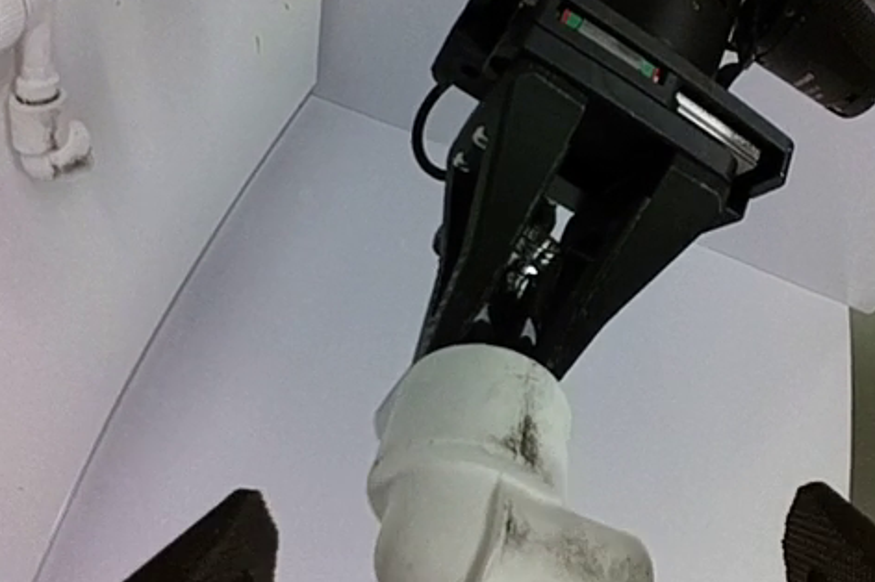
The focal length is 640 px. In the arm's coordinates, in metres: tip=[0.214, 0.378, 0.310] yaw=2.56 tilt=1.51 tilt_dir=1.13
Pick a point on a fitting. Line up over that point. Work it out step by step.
Fitting: at (499, 501)
Where the gripper would land: (528, 518)
Error right in the picture ≈ 0.005 m (as if seen from straight overhead; perspective puts the point's pixel left of the landing spot)
Error up in the picture ≈ 0.003 m
Picture right, in the arm's axes = (cos(yaw), sin(yaw)) = (cos(2.56), sin(2.56)) = (-0.836, 0.549)
Picture up, in the arm's axes = (-sin(yaw), cos(yaw)) = (-0.549, -0.836)
Move = error right * picture right + error up * picture up = 0.005 * (-0.836, 0.549) + 0.003 * (-0.549, -0.836) = (-0.006, 0.000) m
New position = tip + move = (0.214, 0.378) + (-0.006, 0.000) = (0.208, 0.378) m
Distance to move = sqrt((-0.006)^2 + 0.000^2) = 0.006 m
Lined up already (within 0.02 m)? 0.006 < 0.02, so yes
